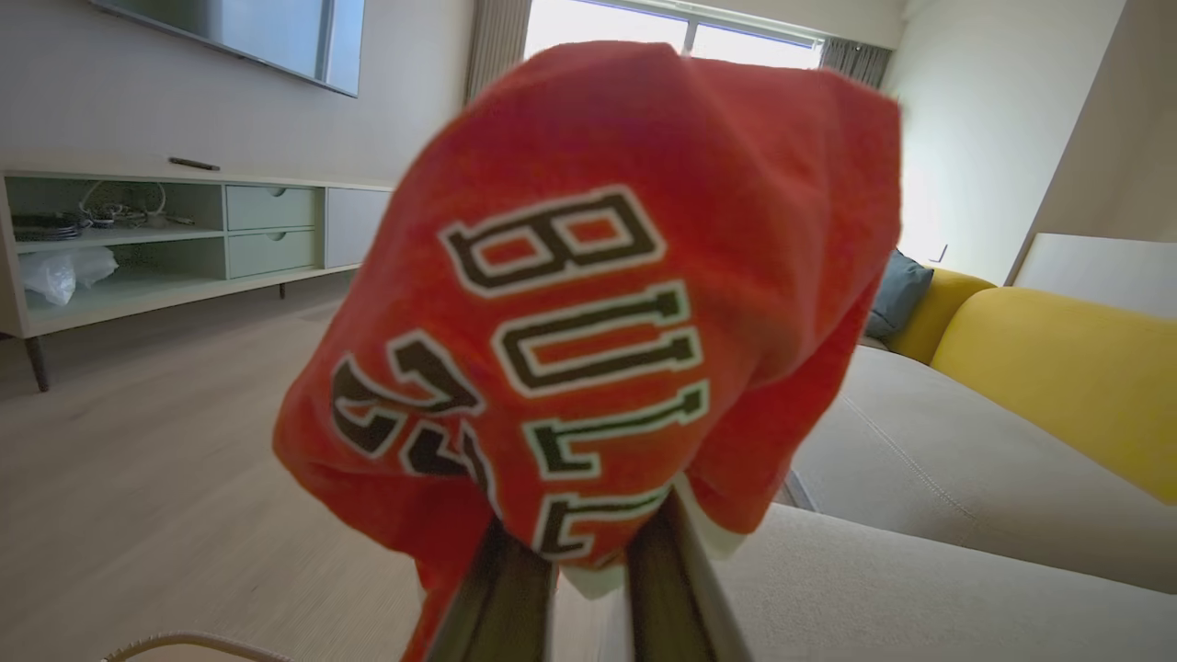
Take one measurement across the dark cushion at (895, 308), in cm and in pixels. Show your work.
Physical span ≈ 28.4 cm
Edges: (885, 338), (913, 261)
Span in the image = √((913 - 885)² + (338 - 261)²) = 82 px
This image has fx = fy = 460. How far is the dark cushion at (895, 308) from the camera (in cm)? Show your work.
Distance = focal length × physical span / span in the image = 460 × 28.4 / 82 = 159.3 cm
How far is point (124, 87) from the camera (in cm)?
126.3
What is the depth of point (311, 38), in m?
1.797
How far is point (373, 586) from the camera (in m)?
0.715
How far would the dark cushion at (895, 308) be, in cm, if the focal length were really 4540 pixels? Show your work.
Distance = focal length × physical span / span in the image = 4540 × 28.4 / 82 = 1572.4 cm
